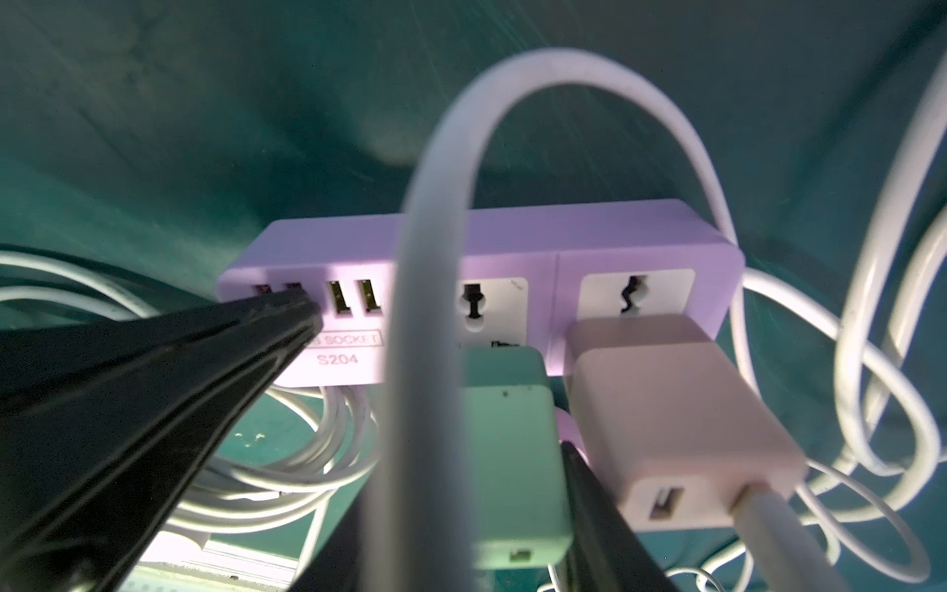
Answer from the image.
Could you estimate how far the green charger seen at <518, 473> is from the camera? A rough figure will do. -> around 7 centimeters
